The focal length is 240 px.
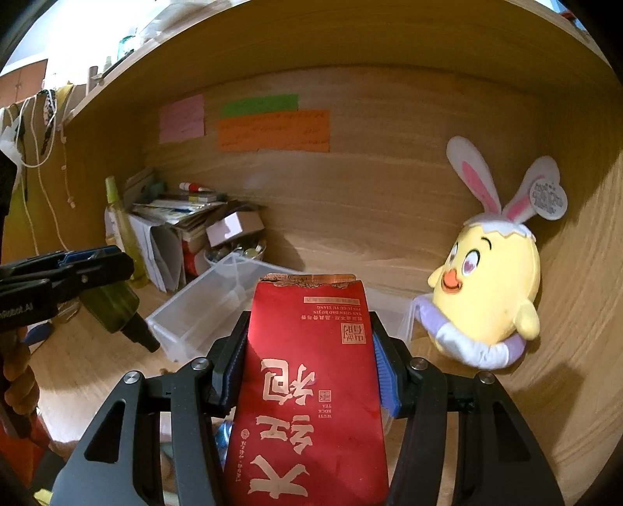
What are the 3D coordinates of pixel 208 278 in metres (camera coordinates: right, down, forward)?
(-0.130, 0.026, 0.299)

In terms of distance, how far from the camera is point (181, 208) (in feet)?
1.13

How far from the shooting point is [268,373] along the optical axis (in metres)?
0.08

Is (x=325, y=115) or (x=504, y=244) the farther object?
(x=325, y=115)

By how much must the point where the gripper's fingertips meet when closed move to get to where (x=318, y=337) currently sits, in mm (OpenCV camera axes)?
(3, -5, -35)

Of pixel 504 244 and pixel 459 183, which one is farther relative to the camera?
pixel 459 183

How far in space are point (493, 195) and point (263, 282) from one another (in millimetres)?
284

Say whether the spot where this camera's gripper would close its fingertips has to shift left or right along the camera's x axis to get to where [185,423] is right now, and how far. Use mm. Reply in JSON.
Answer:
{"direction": "left", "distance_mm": 34}

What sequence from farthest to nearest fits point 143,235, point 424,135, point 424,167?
point 143,235, point 424,167, point 424,135

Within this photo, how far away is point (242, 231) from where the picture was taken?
0.36 metres

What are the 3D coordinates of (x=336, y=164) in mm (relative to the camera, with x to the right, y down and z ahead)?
(43, -138, 330)

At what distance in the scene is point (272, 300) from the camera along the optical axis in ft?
0.35

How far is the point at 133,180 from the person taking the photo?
39.0 centimetres

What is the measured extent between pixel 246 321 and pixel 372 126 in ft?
0.98

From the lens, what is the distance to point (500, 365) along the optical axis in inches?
6.44

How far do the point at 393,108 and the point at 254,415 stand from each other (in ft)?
1.14

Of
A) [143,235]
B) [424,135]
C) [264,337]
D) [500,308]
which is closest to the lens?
[264,337]

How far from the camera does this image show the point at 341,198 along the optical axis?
1.161ft

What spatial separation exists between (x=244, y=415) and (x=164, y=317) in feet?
0.72

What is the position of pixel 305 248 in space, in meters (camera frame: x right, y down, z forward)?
(-0.002, -0.019, 0.418)

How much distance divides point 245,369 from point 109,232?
50.3cm

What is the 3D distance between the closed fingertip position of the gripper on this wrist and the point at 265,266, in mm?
197

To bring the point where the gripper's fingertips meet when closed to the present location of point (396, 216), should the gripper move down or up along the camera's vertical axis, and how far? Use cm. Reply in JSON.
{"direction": "up", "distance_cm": 9.9}

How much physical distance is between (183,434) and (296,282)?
3.34 inches

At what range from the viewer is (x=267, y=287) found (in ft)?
0.38

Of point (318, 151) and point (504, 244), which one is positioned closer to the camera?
point (504, 244)

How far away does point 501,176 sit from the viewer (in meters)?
0.23
